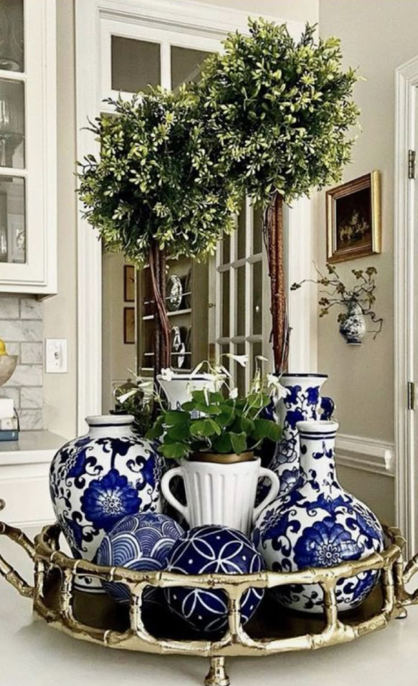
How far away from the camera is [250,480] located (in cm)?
77

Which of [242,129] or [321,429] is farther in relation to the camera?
[242,129]

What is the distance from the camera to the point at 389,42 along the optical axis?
2543 mm

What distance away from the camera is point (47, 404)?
2502mm

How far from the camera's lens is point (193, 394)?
791 mm

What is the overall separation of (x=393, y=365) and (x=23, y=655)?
1968 millimetres

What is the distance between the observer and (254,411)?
0.82 metres

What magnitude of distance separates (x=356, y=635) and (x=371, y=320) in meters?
2.03

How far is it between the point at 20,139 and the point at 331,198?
4.14 feet

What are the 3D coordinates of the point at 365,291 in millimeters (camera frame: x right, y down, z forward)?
(580, -191, 2631)

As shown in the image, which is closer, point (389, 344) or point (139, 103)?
point (139, 103)

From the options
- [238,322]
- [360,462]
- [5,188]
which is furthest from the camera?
[238,322]

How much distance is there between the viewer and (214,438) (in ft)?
2.53

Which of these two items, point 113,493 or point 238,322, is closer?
point 113,493

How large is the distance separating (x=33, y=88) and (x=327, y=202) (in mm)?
1258

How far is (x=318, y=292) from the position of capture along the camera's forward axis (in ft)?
9.71

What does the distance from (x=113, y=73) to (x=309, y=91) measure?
2.04m

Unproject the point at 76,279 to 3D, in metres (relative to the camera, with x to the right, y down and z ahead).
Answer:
(-0.47, -0.23, 2.54)

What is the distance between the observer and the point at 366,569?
0.65 metres

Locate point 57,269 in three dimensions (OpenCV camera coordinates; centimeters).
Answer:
(-53, -26, 250)

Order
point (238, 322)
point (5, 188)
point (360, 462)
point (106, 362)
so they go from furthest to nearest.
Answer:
point (106, 362) > point (238, 322) > point (360, 462) > point (5, 188)

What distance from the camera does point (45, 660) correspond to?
678mm

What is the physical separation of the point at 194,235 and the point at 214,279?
2.58 metres
